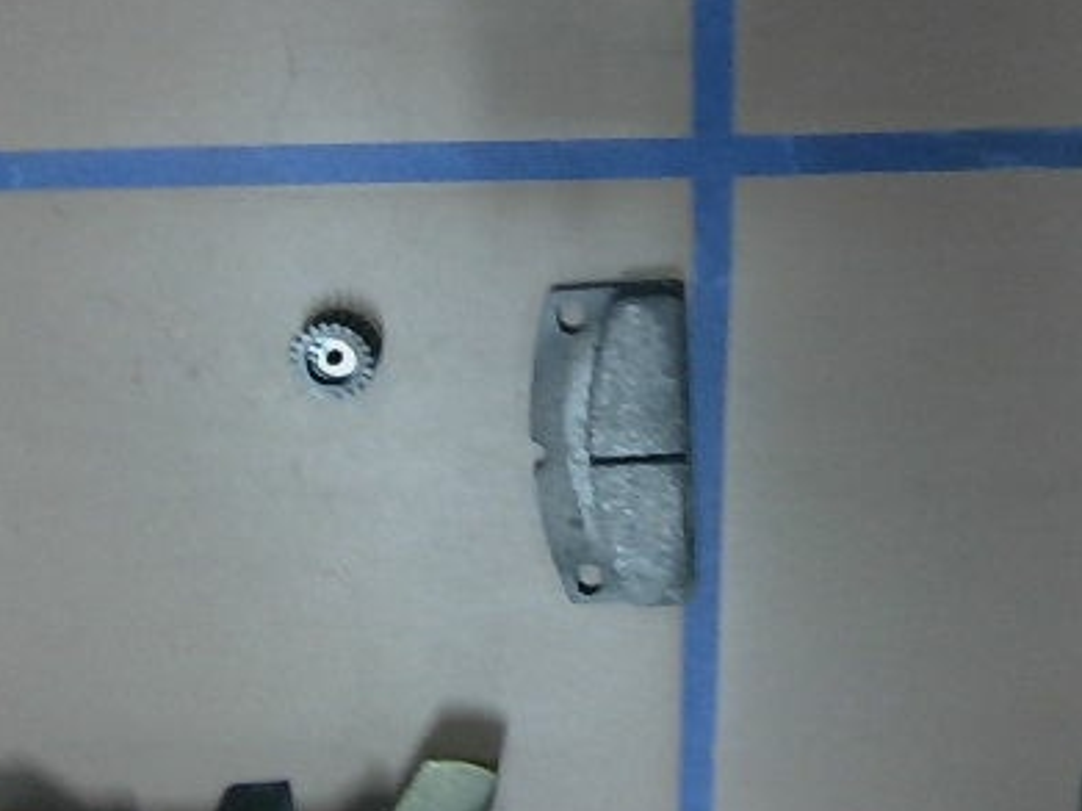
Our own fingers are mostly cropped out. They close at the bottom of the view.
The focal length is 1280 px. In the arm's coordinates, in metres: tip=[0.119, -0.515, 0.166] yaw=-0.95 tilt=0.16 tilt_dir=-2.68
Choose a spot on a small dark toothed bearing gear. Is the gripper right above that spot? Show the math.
Small dark toothed bearing gear: at (336, 352)
Spot straight below the gripper: (649, 392)
Gap right in the picture ~ -0.079 m
Gap up in the picture ~ 0.010 m
Picture right, in the arm's axes = (cos(yaw), sin(yaw)) = (cos(-0.95), sin(-0.95)) = (0.582, -0.813)
Picture up, in the arm's axes = (-sin(yaw), cos(yaw)) = (0.813, 0.582)
Move = gap right * picture right + gap up * picture up = -0.079 * (0.582, -0.813) + 0.010 * (0.813, 0.582) = (-0.038, 0.070) m
New position = tip + move = (0.119, -0.515) + (-0.038, 0.070) = (0.081, -0.445) m
Distance to move = sqrt((-0.038)**2 + 0.070**2) = 0.080 m
Lined up (within 0.02 m)? 0.080 >= 0.02, so no
